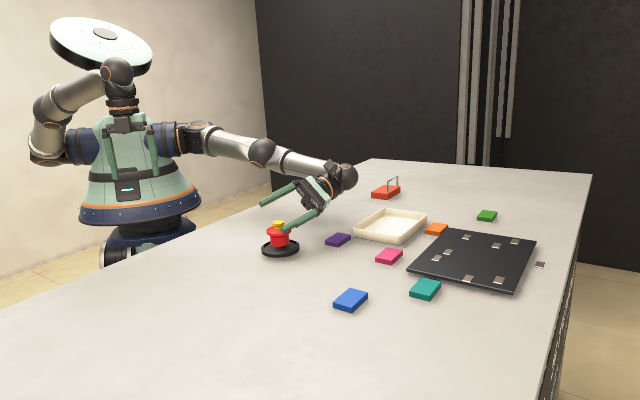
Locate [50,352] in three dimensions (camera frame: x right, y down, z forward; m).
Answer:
(-0.423, 0.239, 0.660)

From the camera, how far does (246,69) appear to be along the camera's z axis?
4946 millimetres

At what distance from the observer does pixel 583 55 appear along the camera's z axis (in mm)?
2568

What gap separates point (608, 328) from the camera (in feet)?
7.12

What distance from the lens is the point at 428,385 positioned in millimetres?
547

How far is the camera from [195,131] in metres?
1.34

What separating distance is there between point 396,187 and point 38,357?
104.7 cm

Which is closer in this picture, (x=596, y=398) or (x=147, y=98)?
(x=596, y=398)

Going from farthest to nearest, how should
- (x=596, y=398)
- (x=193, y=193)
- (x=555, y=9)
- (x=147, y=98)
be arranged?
(x=147, y=98) → (x=555, y=9) → (x=596, y=398) → (x=193, y=193)

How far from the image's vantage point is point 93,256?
3469 mm

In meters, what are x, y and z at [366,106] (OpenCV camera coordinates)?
(0.254, -0.510, 2.295)

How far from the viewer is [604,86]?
255.0 cm

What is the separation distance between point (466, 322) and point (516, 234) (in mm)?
424

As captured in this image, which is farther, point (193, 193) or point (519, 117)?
point (519, 117)

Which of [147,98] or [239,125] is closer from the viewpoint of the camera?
[147,98]

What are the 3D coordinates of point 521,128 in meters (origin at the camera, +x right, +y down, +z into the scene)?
(1.374, -0.488, 2.870)

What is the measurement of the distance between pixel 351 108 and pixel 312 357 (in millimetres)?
1897

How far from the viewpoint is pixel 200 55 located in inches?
172.57

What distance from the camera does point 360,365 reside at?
59.1cm

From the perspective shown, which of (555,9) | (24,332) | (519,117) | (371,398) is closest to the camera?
(371,398)

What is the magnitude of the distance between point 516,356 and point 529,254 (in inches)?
13.34

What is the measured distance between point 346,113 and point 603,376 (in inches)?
69.03

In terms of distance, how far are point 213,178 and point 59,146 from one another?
3.51m
